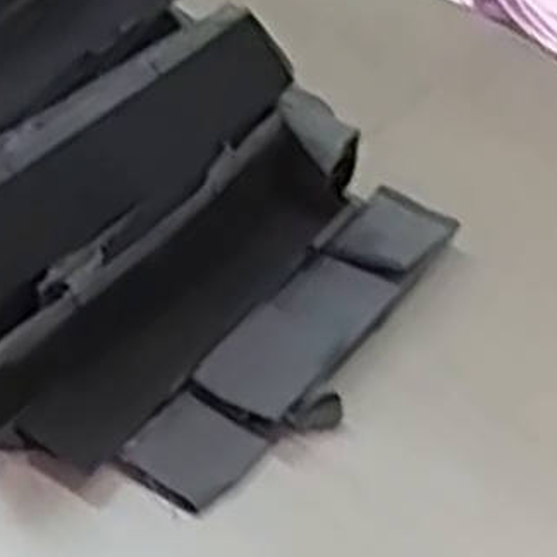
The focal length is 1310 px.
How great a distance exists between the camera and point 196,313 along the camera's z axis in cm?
55.9

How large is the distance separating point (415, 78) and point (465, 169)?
6.8 cm

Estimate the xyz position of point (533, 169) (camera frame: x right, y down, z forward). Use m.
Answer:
(0.161, -0.068, 0.829)

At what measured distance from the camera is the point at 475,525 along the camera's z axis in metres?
0.613

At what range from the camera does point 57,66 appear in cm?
55.5

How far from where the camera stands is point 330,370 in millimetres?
556

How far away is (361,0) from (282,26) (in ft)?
0.173

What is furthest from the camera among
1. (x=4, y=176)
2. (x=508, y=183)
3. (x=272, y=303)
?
(x=508, y=183)

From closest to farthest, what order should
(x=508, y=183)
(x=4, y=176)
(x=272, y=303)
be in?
1. (x=4, y=176)
2. (x=272, y=303)
3. (x=508, y=183)

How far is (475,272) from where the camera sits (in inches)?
24.48

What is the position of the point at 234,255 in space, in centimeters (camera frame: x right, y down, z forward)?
(-1.9, -1.0, 57.0)

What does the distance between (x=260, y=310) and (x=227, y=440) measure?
0.064 m

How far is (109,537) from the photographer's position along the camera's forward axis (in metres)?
0.558

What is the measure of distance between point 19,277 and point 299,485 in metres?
0.161

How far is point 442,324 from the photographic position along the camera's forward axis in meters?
0.613

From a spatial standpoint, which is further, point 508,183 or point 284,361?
point 508,183

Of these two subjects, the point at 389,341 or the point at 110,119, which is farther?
the point at 389,341

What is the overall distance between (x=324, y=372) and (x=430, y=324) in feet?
0.265

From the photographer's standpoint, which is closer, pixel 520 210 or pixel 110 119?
pixel 110 119

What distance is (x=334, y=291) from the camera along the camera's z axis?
1.932ft

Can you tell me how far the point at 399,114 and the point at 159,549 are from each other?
366 mm

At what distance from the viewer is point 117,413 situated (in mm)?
536

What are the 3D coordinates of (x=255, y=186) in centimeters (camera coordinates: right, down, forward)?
(-1.0, -4.0, 57.3)
